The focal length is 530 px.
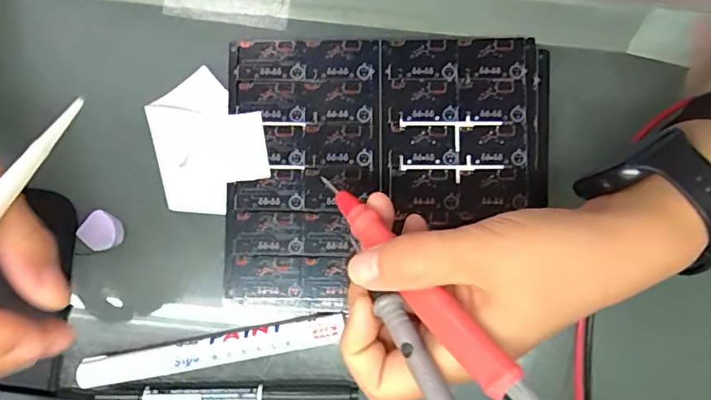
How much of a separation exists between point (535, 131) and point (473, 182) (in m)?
0.044

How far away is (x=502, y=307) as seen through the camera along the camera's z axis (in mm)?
200

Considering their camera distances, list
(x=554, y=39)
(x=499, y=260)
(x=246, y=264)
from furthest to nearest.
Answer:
(x=554, y=39) → (x=246, y=264) → (x=499, y=260)

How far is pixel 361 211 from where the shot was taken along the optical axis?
236 millimetres

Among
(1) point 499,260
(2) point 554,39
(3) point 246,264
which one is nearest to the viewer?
(1) point 499,260

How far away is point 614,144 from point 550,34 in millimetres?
76

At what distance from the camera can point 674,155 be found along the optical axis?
0.224 meters

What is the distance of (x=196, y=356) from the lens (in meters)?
0.280

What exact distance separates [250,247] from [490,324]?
0.457 ft

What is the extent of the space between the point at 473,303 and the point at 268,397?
0.444 feet

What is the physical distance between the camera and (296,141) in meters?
0.289

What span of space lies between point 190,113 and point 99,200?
75mm

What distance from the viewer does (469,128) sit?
0.289 m

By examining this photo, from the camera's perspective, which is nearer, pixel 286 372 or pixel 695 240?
pixel 695 240

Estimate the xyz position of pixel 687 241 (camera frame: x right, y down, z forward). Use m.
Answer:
(0.133, 0.017, 0.213)

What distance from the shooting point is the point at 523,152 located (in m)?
0.288

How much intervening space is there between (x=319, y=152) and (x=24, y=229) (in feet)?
0.470

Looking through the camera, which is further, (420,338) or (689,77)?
(689,77)

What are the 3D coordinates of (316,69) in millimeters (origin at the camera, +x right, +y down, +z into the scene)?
(-22, -73, 291)

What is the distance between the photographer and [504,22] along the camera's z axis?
31.9 cm

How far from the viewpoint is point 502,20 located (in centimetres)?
31.9

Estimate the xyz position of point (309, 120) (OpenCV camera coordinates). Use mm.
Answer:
(-26, -44, 290)
